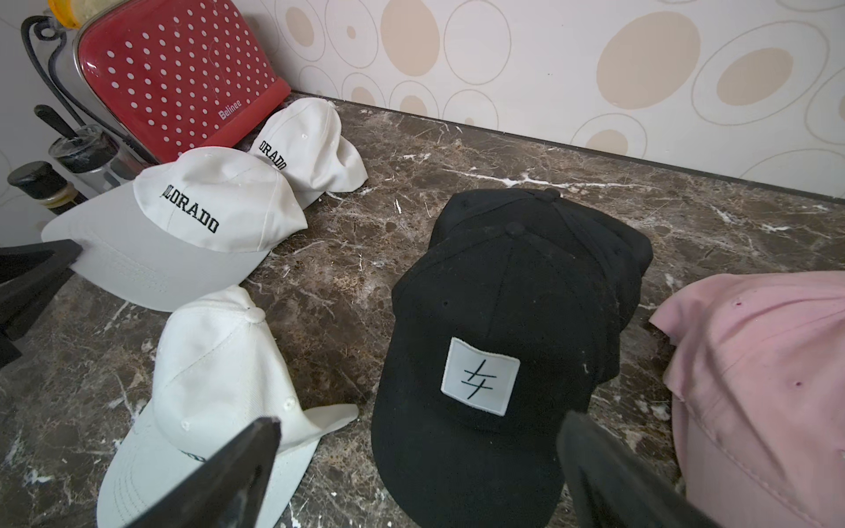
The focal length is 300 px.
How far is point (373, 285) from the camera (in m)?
0.350
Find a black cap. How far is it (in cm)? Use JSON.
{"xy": [500, 349], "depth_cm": 20.1}
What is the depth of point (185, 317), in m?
0.234
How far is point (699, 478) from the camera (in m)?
0.216
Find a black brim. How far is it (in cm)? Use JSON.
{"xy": [464, 477], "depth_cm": 22.4}
